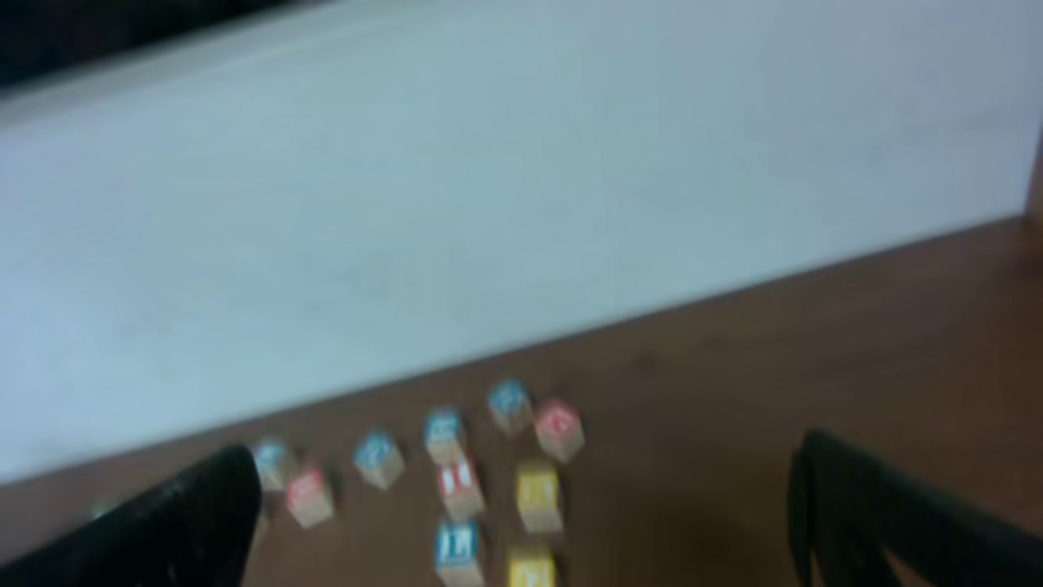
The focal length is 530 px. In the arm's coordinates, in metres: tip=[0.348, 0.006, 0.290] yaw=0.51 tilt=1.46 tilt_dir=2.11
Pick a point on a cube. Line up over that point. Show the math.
Cube: pixel (378, 457)
Going straight down, the gripper lands: below the picture
Offset right in the picture ≈ -0.199 m
Offset up in the picture ≈ 0.268 m
Picture right, in the arm's axes = (cos(yaw), sin(yaw)) = (cos(0.51), sin(0.51)) = (0.873, 0.488)
Picture up, in the arm's axes = (-sin(yaw), cos(yaw)) = (-0.488, 0.873)
Move = offset right × picture right + offset up × picture up = -0.199 × (0.873, 0.488) + 0.268 × (-0.488, 0.873) = (-0.305, 0.137) m
Goal = tip + move = (0.348, 0.006) + (-0.305, 0.137) = (0.043, 0.143) m
Distance to move = √((-0.305)² + 0.137²) = 0.334 m
Lined up before moving (within 0.02 m)? 0.334 ≥ 0.02, so no
